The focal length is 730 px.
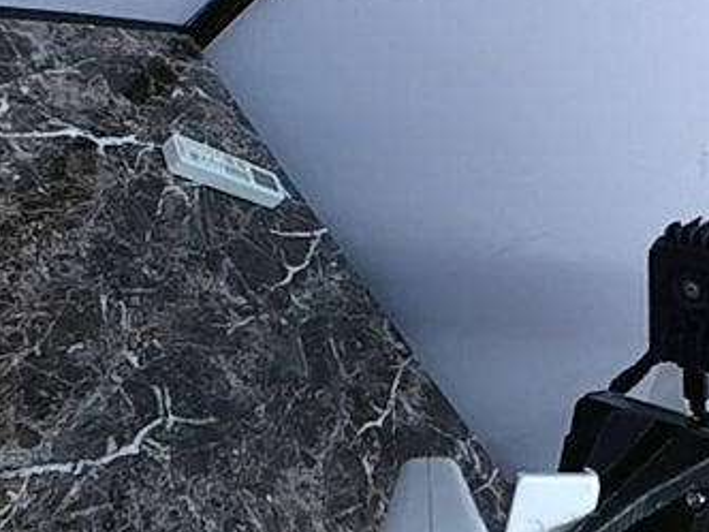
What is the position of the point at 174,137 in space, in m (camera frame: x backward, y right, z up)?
(-0.659, -0.167, 0.118)

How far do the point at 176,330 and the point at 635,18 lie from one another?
1.924 ft

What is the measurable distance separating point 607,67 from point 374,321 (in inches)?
15.21

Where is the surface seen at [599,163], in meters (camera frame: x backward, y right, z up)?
(-0.792, 0.275, 0.118)

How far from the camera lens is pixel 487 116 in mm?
829

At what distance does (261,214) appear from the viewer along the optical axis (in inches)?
29.29

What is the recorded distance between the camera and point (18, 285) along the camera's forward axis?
0.44m

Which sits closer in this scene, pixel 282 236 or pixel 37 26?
pixel 37 26

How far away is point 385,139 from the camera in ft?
2.88

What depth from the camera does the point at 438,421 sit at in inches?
30.89

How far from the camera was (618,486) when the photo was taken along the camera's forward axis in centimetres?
23.7

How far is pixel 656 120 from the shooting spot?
758 millimetres

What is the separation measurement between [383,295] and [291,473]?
39.9 cm

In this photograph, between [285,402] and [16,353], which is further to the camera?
[285,402]

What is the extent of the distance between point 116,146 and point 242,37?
371mm

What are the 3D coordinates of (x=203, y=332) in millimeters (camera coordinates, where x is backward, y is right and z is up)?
(-565, -118, -51)

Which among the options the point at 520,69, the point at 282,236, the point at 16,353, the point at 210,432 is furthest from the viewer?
the point at 520,69

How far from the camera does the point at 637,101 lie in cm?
76.3

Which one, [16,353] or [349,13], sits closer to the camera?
[16,353]

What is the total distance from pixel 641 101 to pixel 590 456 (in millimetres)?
618

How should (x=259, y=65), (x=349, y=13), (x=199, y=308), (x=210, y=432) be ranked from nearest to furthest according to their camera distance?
1. (x=210, y=432)
2. (x=199, y=308)
3. (x=349, y=13)
4. (x=259, y=65)

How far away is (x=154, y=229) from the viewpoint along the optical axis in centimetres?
59.1

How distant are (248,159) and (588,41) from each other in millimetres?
400
